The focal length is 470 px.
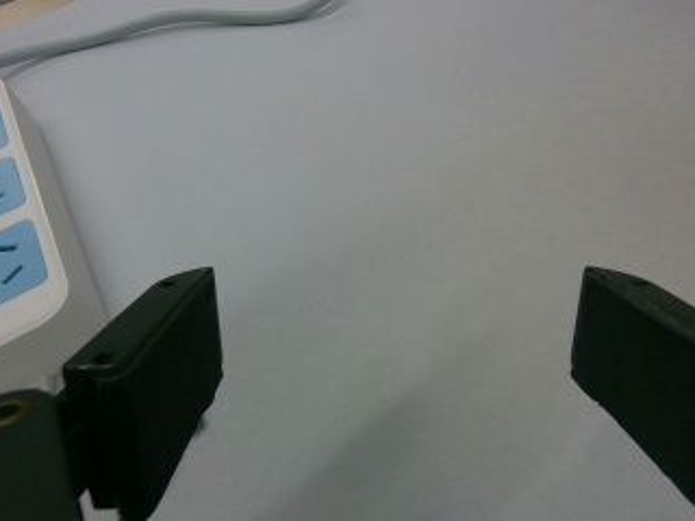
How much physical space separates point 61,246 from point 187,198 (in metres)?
0.058

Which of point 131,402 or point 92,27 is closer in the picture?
point 131,402

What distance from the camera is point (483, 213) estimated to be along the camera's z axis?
196 mm

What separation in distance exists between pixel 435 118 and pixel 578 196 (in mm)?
79

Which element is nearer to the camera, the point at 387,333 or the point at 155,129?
the point at 387,333

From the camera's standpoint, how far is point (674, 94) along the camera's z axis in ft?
0.755

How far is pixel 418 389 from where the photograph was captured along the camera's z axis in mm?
155

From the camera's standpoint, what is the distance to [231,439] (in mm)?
151

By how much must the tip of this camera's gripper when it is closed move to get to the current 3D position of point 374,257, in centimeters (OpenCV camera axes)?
(-0.2, -0.9, 7.5)

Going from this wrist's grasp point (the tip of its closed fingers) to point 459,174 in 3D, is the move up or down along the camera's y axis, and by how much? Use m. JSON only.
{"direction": "up", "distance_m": 0.046}

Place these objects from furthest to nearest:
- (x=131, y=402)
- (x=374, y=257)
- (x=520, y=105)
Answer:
(x=520, y=105) > (x=374, y=257) > (x=131, y=402)

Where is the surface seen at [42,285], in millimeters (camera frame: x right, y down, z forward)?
(-101, 8, 158)

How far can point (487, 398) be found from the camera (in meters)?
0.151

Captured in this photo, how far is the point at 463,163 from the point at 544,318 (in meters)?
0.082

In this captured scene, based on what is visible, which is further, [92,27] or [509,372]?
[92,27]

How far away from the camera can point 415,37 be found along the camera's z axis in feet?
0.911

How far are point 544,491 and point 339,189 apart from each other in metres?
0.138

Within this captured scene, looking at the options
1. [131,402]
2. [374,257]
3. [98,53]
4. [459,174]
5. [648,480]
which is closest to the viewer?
[131,402]

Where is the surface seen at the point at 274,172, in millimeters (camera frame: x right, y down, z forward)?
(-34, -41, 221)

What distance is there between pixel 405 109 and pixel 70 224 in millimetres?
163

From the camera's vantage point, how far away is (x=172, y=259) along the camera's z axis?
196 mm

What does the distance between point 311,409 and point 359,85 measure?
0.576ft

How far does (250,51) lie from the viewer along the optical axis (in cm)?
28.3

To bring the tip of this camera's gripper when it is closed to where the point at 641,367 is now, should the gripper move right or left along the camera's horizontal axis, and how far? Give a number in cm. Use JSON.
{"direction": "right", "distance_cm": 3.6}

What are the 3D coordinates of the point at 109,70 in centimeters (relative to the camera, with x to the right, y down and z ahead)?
(-14.2, -11.4, 28.5)

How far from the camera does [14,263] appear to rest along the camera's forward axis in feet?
0.538

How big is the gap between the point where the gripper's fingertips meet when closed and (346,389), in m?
0.059
